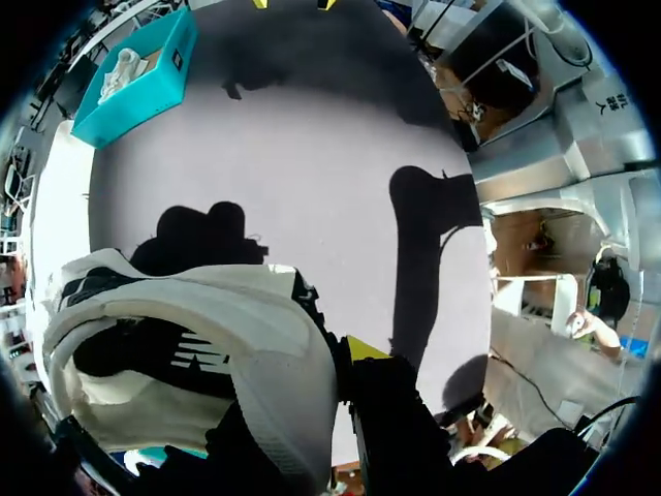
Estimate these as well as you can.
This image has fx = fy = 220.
Prompt: From this vantage point, how far off is the point at <170, 104>? Use cm. Number only.
Response: 31.0

Prompt: What's the depth of the point at <343, 83> in this frame? Use cm. Number only.
Response: 38.0

Prompt: What is the distance between the camera and the point at <148, 253>? Use cm. Number only.
Response: 32.7

Prompt: Who's closer to the camera, the point at <192, 95> or the point at <485, 390>?
Response: point at <192, 95>

